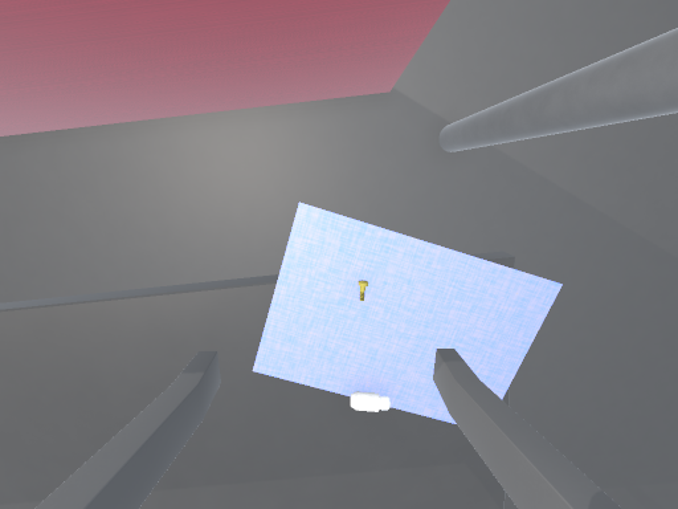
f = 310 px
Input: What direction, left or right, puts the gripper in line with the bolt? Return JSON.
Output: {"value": "right"}
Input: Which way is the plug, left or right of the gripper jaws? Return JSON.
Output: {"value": "right"}
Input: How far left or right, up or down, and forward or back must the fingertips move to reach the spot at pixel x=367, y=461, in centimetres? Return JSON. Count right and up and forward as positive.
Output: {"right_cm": 5.0, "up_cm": -29.3, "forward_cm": 18.7}
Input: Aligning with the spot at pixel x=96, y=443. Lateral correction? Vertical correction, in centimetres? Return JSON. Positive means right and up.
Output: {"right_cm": -30.9, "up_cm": -26.0}
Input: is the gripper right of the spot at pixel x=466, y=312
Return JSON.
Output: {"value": false}
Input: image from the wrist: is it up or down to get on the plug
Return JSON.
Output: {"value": "down"}
